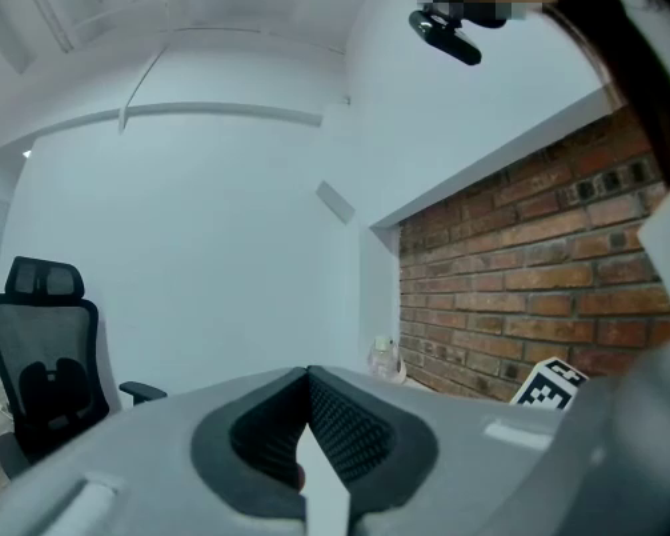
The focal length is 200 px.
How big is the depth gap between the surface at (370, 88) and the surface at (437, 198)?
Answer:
The gap is 254 mm.
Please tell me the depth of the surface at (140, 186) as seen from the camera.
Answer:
The camera is 685 mm from the surface at (140, 186).
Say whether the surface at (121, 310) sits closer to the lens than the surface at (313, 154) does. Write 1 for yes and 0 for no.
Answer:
1
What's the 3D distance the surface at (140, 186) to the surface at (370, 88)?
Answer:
Looks like 1297 mm.
